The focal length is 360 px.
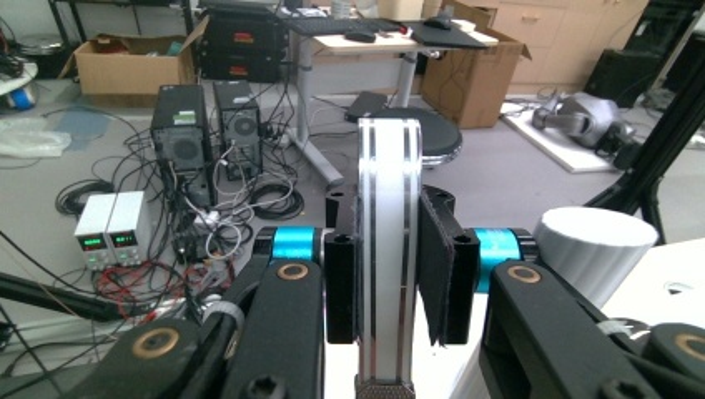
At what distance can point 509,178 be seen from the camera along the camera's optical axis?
1.873 m

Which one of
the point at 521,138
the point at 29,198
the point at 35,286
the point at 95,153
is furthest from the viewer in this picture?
the point at 521,138

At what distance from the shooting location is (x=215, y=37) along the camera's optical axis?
2.314m

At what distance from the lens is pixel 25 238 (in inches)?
49.06

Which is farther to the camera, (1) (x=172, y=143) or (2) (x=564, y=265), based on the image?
(1) (x=172, y=143)

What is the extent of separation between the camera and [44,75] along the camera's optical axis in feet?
7.440

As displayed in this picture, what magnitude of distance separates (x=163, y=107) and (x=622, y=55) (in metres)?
3.139

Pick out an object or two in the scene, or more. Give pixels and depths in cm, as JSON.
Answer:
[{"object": "white cylinder", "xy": [594, 241], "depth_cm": 7.1}]

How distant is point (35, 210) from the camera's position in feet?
4.459

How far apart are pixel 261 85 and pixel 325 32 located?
139.2cm

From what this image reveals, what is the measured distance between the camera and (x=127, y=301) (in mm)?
1048

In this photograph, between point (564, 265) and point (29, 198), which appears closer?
point (564, 265)

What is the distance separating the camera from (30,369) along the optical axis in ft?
2.849

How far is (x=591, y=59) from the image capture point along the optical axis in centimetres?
296.1

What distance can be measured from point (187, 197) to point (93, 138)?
0.851 meters

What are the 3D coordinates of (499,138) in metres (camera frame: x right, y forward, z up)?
(0.916, 2.248, 0.379)

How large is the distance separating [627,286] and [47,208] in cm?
177.4

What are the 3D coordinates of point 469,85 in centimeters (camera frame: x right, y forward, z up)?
(68.8, 212.3, 67.2)
